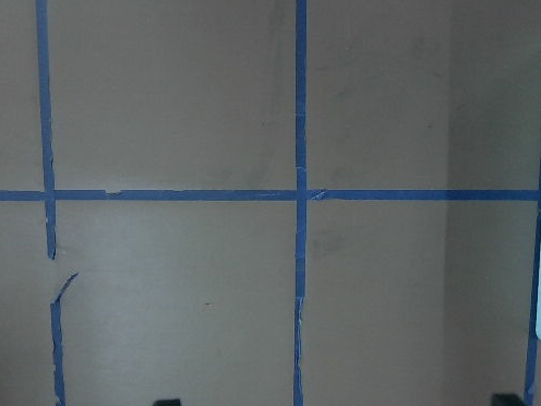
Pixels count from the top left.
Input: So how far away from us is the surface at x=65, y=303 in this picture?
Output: About 51.6 centimeters.
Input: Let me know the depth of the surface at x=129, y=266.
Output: About 51.0 centimeters.
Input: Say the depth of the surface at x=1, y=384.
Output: About 52.7 centimeters.
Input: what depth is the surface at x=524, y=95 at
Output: About 47.6 centimeters.
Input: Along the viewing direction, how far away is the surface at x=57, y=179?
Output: About 50.5 centimeters.
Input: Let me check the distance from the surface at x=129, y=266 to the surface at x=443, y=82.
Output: About 35.6 centimeters.
